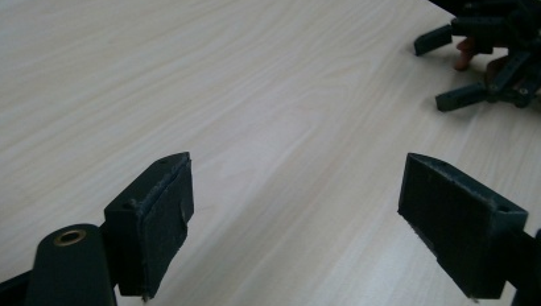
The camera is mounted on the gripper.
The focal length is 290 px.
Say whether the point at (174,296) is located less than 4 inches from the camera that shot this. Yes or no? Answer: No
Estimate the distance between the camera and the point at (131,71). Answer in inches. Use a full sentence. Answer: The distance between the camera and the point at (131,71) comes out to 9.8 inches.
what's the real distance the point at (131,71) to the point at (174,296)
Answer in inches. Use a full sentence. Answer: The Euclidean distance from the point at (131,71) to the point at (174,296) measures 7.4 inches.
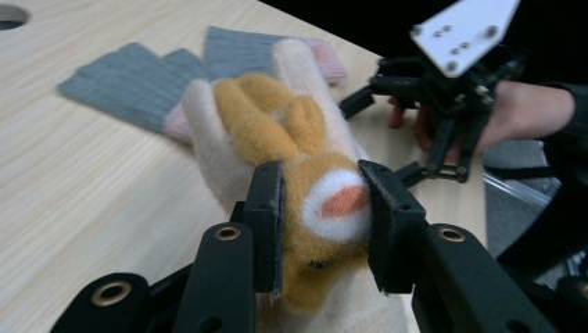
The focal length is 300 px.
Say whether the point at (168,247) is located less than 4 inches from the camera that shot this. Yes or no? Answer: No
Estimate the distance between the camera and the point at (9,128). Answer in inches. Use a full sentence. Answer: The distance between the camera and the point at (9,128) comes out to 8.9 inches.
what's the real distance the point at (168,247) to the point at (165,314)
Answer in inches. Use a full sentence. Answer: The Euclidean distance from the point at (168,247) to the point at (165,314) measures 6.1 inches.
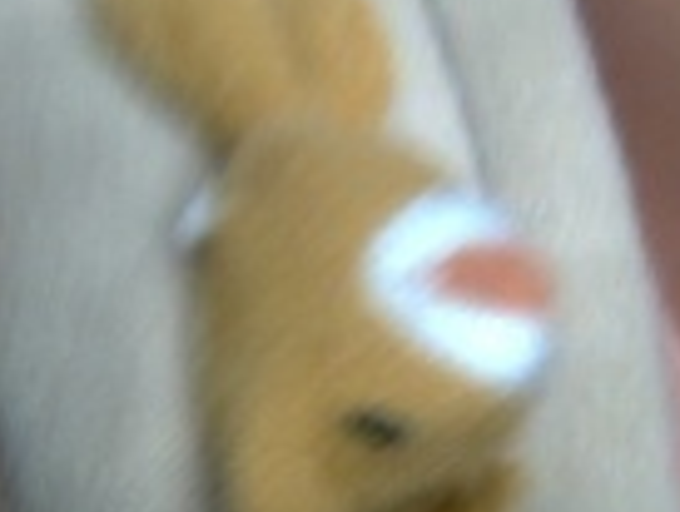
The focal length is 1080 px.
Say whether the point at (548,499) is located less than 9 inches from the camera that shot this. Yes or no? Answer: Yes
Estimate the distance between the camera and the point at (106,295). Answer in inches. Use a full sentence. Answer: The distance between the camera and the point at (106,295) comes out to 4.1 inches.
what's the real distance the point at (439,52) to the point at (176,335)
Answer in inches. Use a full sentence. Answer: The Euclidean distance from the point at (439,52) to the point at (176,335) measures 2.3 inches.
